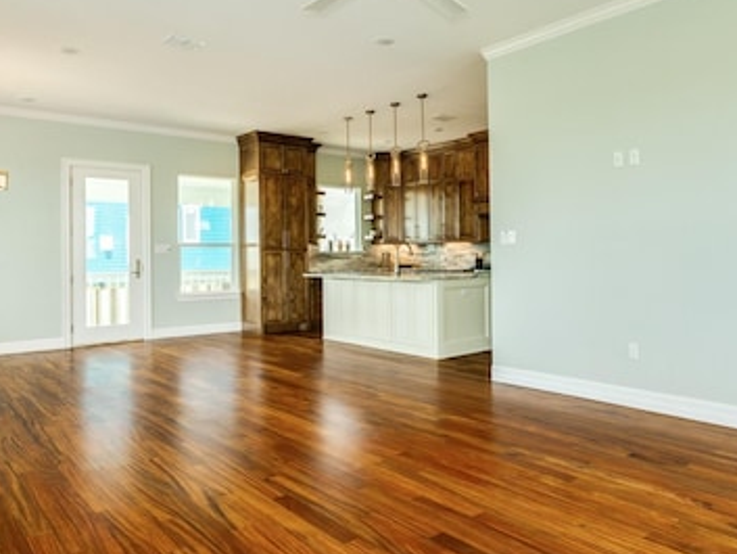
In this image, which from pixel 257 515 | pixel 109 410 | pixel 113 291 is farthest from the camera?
pixel 113 291

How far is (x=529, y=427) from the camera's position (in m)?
3.80

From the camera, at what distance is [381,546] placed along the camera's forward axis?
93.9 inches

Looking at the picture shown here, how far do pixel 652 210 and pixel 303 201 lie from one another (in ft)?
19.8

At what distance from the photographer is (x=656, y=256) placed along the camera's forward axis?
3939 millimetres

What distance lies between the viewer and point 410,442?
3631mm

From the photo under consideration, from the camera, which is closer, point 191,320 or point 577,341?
point 577,341

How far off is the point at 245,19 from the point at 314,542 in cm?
367

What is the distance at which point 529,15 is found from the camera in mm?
4279

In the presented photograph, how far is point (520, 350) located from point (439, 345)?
5.18 ft

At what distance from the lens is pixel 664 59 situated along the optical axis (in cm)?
382

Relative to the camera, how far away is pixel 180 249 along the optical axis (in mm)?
8715

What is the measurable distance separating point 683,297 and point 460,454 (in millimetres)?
1858

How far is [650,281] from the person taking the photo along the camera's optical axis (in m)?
3.98

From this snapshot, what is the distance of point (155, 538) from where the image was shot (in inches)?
101

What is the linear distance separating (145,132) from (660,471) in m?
7.61

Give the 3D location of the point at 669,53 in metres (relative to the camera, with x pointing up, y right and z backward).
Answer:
(1.53, 2.06, -3.80)

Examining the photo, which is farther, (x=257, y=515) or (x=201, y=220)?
(x=201, y=220)

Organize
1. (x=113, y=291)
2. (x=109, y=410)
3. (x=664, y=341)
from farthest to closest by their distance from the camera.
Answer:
1. (x=113, y=291)
2. (x=109, y=410)
3. (x=664, y=341)

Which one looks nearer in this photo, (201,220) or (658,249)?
(658,249)

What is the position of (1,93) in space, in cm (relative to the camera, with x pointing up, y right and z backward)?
(202, -395, -680)

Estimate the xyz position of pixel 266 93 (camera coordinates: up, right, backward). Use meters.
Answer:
(2.04, -1.10, -6.60)

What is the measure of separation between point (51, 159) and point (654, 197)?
7.03 meters
